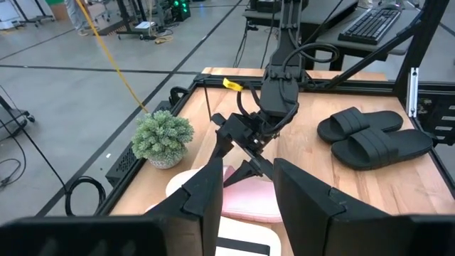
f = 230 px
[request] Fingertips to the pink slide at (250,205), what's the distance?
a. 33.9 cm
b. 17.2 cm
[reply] a
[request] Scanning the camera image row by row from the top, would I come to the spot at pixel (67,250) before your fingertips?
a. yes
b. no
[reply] b
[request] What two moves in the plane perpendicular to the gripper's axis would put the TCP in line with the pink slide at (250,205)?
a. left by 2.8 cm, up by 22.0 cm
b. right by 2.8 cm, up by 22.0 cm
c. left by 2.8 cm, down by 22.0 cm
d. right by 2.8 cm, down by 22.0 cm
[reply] d
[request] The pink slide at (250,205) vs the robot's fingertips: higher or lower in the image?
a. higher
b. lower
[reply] b
